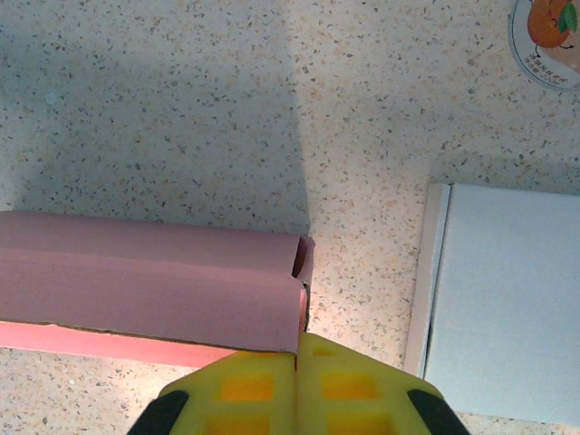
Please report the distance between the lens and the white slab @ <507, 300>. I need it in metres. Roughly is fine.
0.19 m

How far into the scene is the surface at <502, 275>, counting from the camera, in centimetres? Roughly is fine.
19 cm

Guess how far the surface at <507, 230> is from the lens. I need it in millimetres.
190 mm

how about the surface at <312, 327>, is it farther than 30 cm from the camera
nope

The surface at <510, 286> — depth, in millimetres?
193 mm

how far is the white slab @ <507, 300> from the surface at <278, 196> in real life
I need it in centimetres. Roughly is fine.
14 cm

